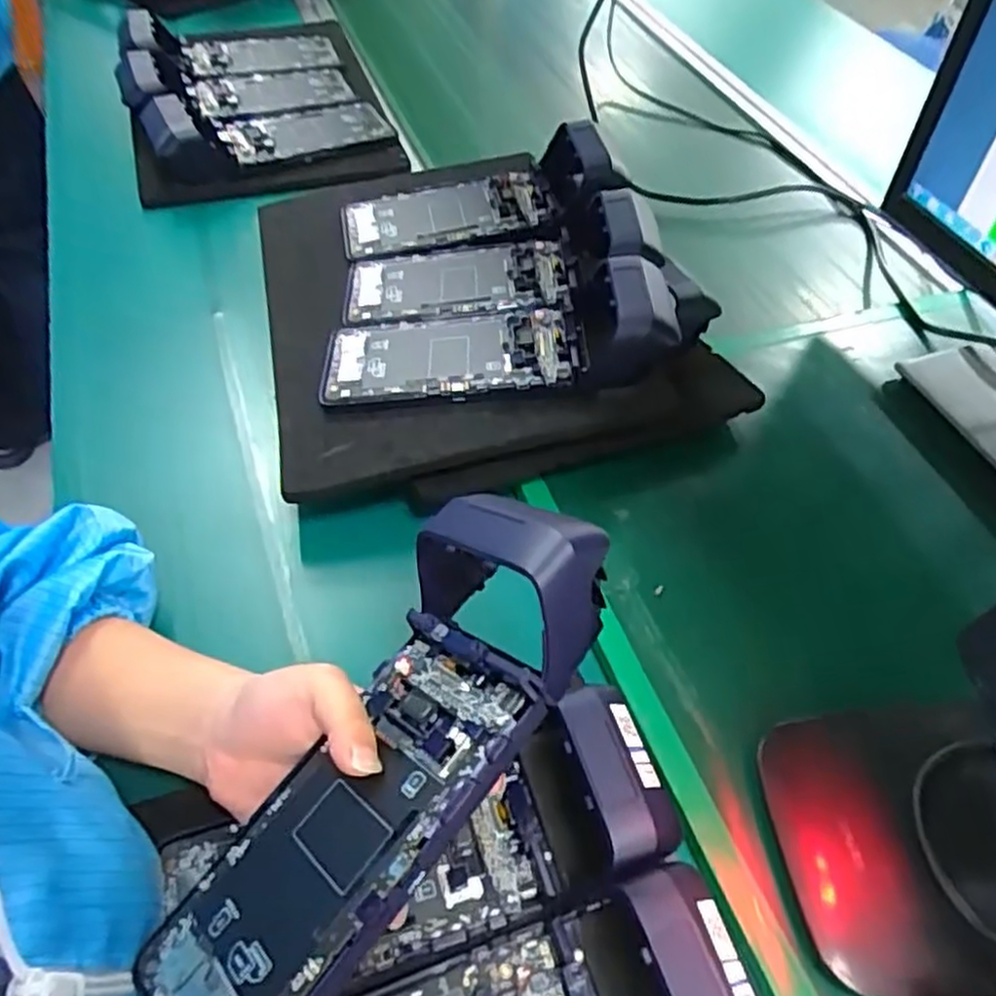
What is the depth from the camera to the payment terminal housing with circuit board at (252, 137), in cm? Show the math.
Edges: (142, 126), (395, 135)
True size across the view ≈ 23.0 cm
Apparent size = √((395 - 142)² + (135 - 126)²) = 253 px
Focal length ≈ 740 px
Depth = focal length × true size / apparent size = 740 × 23.0 / 253 = 67.3 cm
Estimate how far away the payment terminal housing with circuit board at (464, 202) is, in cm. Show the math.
Edges: (347, 255), (612, 157)
True size across the view ≈ 21.9 cm
Apparent size = √((612 - 347)² + (255 - 157)²) = 283 px
Depth = focal length × true size / apparent size = 740 × 21.9 / 283 = 57.3 cm
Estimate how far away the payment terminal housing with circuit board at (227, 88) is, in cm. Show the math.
Edges: (117, 78), (356, 99)
True size across the view ≈ 22.7 cm
Apparent size = √((356 - 117)² + (99 - 78)²) = 240 px
Depth = focal length × true size / apparent size = 740 × 22.7 / 240 = 70.0 cm
